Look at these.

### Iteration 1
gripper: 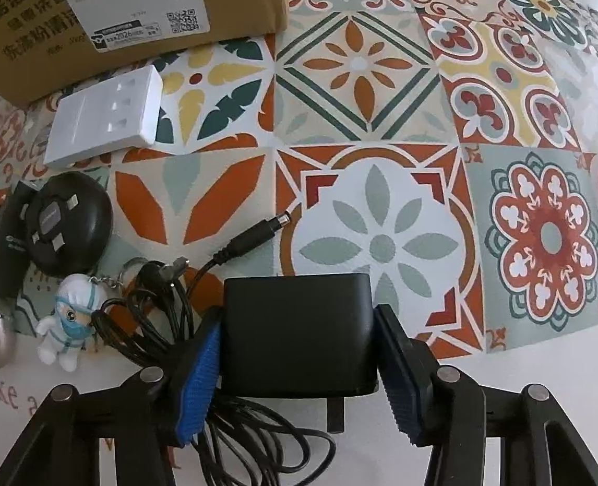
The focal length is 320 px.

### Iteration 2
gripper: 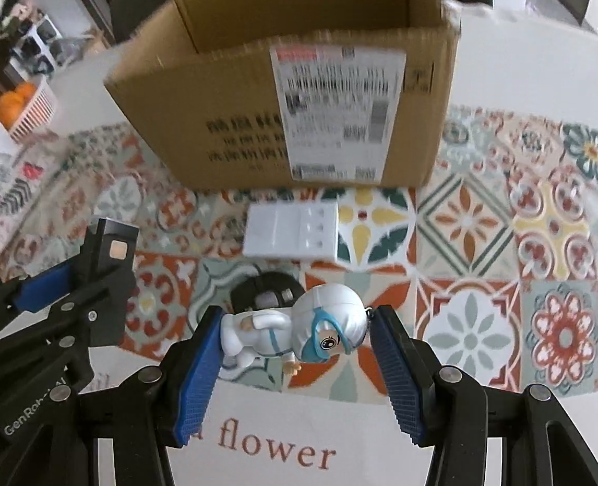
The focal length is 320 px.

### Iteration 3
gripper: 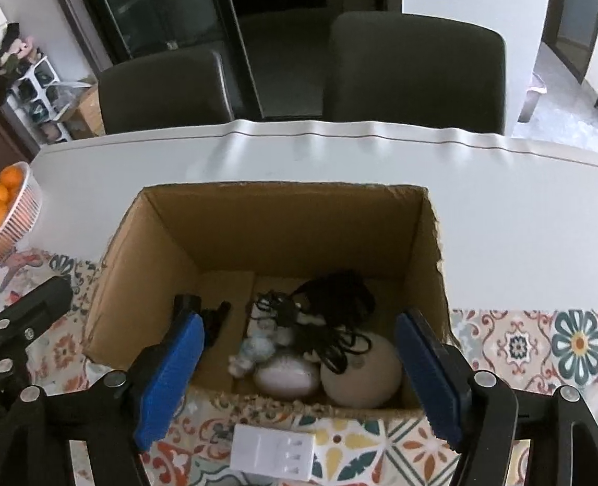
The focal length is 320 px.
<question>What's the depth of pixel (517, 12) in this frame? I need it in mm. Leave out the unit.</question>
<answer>773</answer>
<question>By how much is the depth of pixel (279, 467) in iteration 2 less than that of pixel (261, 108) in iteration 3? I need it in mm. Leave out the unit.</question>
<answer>1447</answer>
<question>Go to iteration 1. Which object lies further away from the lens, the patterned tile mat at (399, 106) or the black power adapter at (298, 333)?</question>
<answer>patterned tile mat</answer>
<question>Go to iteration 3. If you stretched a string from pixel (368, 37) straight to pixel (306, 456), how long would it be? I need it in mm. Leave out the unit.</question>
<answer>666</answer>
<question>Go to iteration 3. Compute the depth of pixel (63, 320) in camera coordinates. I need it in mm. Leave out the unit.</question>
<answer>369</answer>
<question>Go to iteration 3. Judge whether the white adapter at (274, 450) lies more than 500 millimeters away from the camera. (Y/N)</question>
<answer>N</answer>
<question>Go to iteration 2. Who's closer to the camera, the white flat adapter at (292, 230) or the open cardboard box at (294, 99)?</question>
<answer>open cardboard box</answer>
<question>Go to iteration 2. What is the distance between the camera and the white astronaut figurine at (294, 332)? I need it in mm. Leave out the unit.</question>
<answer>102</answer>
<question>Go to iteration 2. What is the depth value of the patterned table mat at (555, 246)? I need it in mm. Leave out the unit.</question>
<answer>218</answer>
